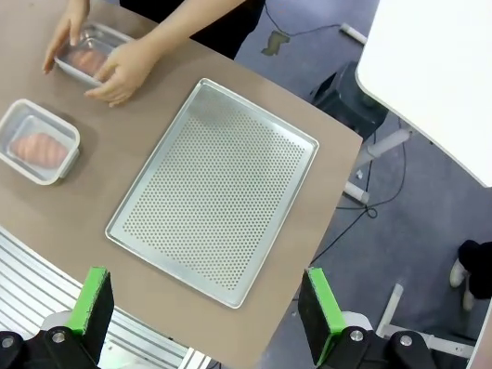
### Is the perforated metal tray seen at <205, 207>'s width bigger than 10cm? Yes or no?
Yes

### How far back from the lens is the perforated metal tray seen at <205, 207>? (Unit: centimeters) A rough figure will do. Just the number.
68

